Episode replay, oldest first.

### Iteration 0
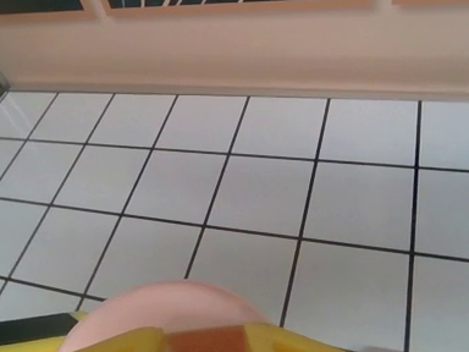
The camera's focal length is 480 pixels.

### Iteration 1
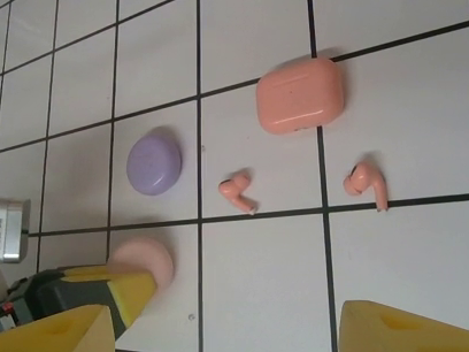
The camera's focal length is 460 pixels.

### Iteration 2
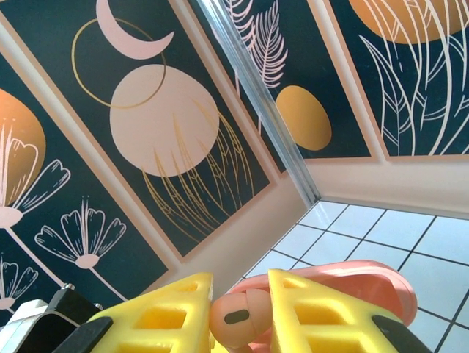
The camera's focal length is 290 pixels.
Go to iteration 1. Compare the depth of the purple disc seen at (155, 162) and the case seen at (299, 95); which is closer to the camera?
case

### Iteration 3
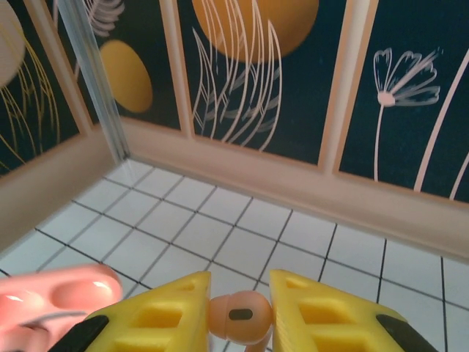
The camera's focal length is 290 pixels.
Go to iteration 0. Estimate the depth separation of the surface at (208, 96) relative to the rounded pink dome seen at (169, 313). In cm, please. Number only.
54.0
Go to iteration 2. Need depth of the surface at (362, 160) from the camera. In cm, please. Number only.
65.3
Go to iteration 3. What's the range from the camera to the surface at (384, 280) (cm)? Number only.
52.1
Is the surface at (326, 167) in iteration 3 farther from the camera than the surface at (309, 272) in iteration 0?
Yes.
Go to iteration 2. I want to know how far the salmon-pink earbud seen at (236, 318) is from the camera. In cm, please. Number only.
8.0
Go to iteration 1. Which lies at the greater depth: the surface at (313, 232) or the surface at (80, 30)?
surface at (80, 30)
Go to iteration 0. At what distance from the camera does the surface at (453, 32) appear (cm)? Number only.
52.3
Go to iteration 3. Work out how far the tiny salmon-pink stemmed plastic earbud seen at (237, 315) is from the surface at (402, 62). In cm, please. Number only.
47.8
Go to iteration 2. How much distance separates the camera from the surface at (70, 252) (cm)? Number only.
58.1
